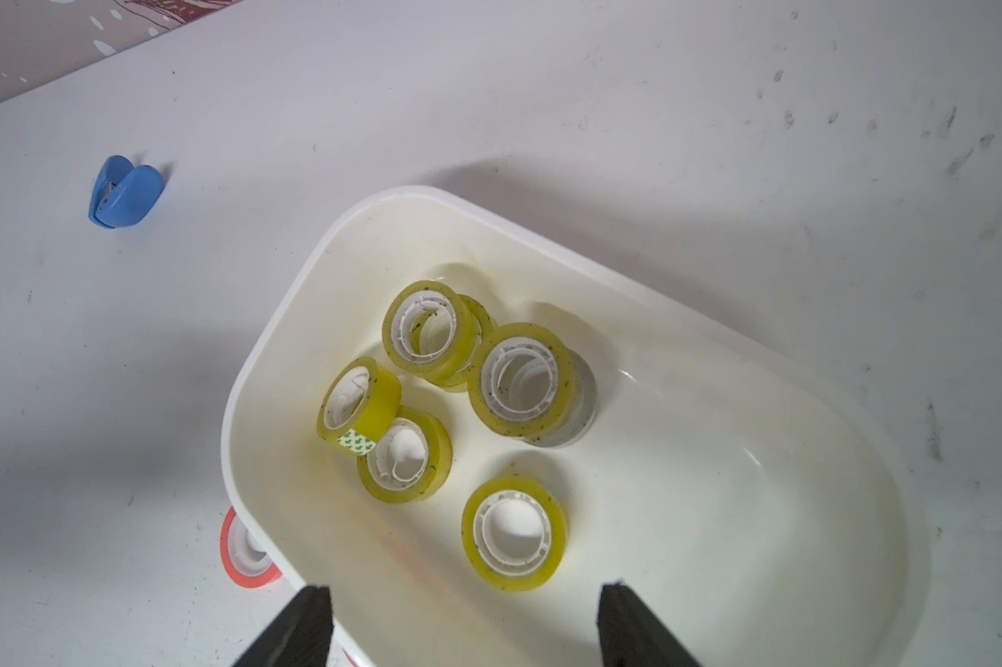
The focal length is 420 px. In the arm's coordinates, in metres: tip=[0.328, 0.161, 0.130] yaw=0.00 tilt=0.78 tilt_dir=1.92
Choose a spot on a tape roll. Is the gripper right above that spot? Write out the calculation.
Tape roll: at (515, 520)
Where the gripper would land: (536, 546)
Error right in the picture ≈ -0.013 m
Error up in the picture ≈ 0.010 m
Picture right, in the arm's axes = (cos(yaw), sin(yaw)) = (cos(0.00), sin(0.00)) = (1.000, 0.000)
Picture up, in the arm's axes = (-sin(yaw), cos(yaw)) = (0.000, 1.000)
Move = error right × picture right + error up × picture up = -0.013 × (1.000, 0.000) + 0.010 × (0.000, 1.000) = (-0.013, 0.010) m
Target = tip + move = (0.328, 0.161) + (-0.013, 0.010) = (0.315, 0.171) m
Distance to move = √((-0.013)² + 0.010²) = 0.016 m
Lined up (within 0.02 m)? 0.016 < 0.02, so yes
